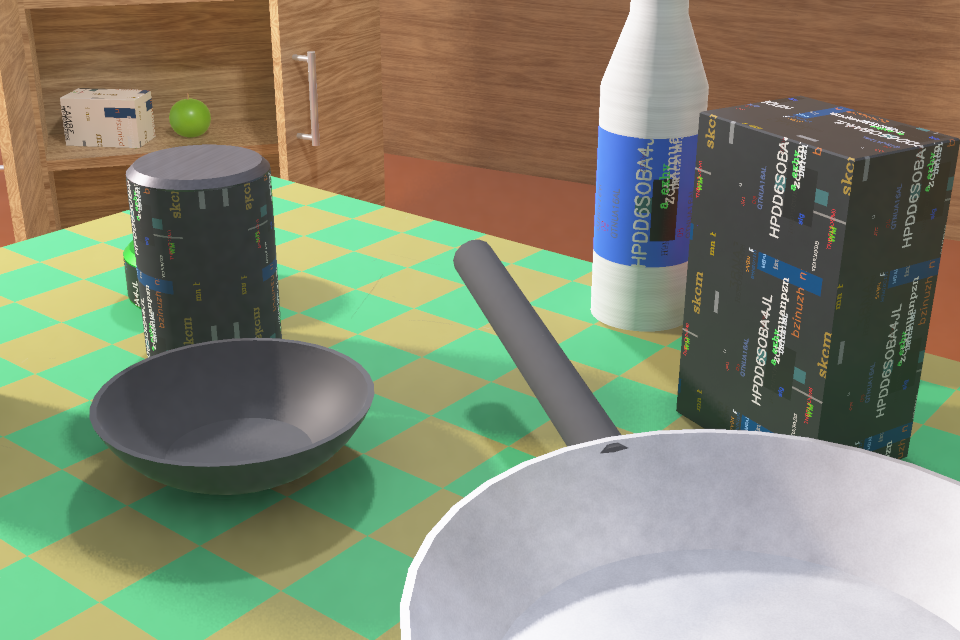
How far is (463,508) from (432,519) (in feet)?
0.251

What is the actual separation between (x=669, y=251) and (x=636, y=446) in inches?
8.47

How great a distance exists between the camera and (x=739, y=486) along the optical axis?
0.494m

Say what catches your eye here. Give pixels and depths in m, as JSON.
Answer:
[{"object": "can", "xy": [204, 245], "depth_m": 0.609}]

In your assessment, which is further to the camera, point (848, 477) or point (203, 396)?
point (203, 396)

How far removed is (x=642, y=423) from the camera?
1.963ft

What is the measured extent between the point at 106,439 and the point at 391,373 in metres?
0.178

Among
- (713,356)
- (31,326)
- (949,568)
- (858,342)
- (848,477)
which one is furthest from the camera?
(31,326)

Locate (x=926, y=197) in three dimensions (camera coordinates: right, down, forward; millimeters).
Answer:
(189, -52, 508)

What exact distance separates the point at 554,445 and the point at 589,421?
3.08 inches

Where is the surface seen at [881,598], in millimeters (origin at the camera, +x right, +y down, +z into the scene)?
(154, 107, 462)

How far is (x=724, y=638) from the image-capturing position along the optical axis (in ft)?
1.442

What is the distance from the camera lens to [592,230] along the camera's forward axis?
2989mm

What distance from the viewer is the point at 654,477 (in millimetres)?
493

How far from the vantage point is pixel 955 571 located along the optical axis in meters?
0.452

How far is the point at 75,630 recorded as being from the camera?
44.8 centimetres

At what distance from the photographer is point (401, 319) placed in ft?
2.348

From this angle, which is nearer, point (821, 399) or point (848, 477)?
point (848, 477)
